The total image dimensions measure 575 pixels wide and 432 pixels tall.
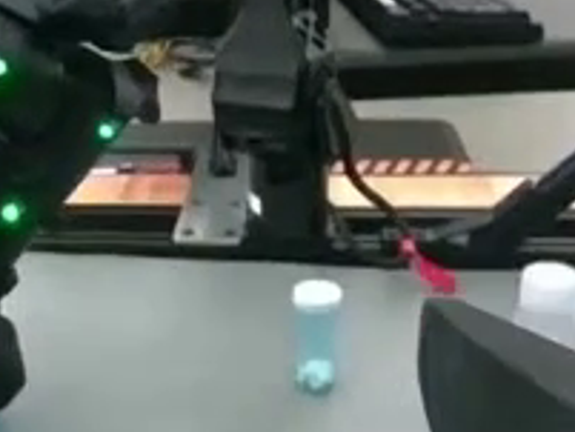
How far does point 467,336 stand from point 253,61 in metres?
0.53

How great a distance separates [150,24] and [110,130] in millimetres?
58

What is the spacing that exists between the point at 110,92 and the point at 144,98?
0.089ft

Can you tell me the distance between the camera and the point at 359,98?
96.9 cm

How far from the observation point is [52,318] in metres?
0.62

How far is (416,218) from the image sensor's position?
70.6 cm

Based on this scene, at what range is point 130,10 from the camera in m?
0.40

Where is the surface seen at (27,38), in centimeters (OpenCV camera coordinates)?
(-11.2, -7.7, 38.6)

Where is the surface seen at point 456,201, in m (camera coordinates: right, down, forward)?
(0.121, -0.012, 0.730)

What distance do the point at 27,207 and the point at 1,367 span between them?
0.246 feet

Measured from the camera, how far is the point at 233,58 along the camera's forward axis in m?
0.62

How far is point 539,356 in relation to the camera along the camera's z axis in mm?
94

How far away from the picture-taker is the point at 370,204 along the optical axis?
0.72 meters

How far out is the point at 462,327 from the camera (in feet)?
0.33

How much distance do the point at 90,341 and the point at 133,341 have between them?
0.092ft

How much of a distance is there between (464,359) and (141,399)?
0.46 m

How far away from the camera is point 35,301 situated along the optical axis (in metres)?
0.63

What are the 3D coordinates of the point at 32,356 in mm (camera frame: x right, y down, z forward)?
(-163, 90, 577)
